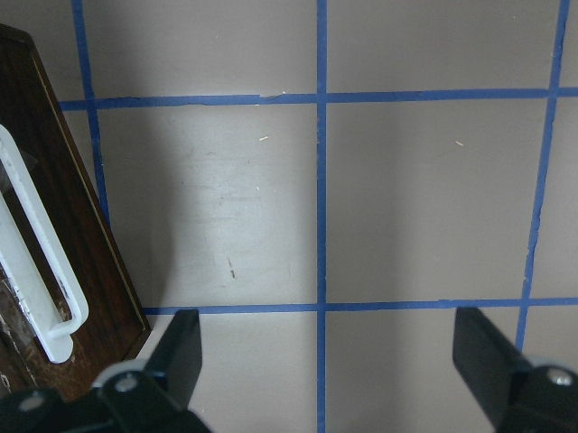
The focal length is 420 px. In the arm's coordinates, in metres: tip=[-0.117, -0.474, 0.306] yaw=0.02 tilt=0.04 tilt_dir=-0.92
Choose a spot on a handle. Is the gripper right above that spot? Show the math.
Handle: pixel (37, 304)
Spot straight below the gripper: (307, 185)
Offset right in the picture ≈ -0.204 m
Offset up in the picture ≈ -0.059 m
Picture right, in the arm's axes = (cos(yaw), sin(yaw)) = (cos(0.02), sin(0.02)) = (1.000, 0.020)
Picture up, in the arm's axes = (-sin(yaw), cos(yaw)) = (-0.020, 1.000)
Move = offset right × picture right + offset up × picture up = -0.204 × (1.000, 0.020) + (-0.059) × (-0.020, 1.000) = (-0.203, -0.063) m
New position = tip + move = (-0.117, -0.474) + (-0.203, -0.063) = (-0.320, -0.537) m
Length of the move = √((-0.203)² + (-0.063)²) = 0.213 m
Lined up (within 0.02 m)? 0.213 ≥ 0.02, so no
